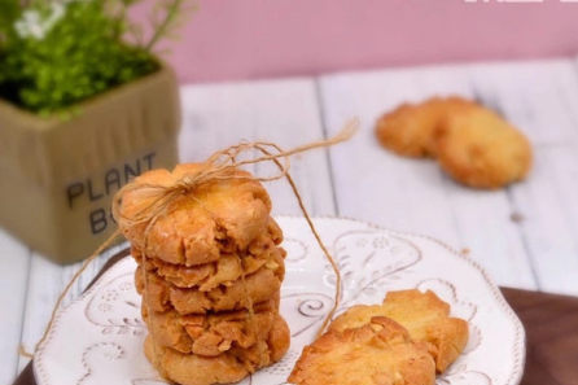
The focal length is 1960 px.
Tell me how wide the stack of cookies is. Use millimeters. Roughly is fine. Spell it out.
Sixty-three millimetres.
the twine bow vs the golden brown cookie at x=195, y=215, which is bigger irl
The twine bow.
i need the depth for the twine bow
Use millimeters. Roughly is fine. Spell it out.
Eight hundred fourteen millimetres.
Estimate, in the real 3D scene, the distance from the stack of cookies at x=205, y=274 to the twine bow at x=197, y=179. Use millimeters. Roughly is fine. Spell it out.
Forty millimetres.
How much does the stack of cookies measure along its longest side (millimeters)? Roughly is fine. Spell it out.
Ninety-four millimetres.
